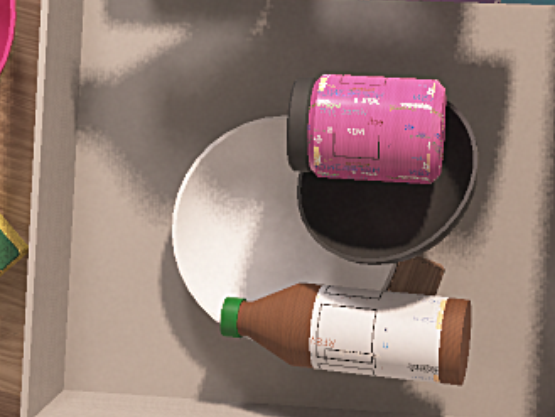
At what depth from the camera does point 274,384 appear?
104.4 cm

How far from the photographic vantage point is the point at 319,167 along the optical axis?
2.998 ft

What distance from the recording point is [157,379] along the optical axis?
1.050 metres

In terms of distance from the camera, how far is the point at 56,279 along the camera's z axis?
3.288 ft

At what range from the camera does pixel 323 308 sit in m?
0.948

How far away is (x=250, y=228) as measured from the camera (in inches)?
40.66

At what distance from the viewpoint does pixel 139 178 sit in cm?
103.9

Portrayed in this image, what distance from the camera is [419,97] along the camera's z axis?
892 millimetres

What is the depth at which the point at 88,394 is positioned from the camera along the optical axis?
104.5 centimetres
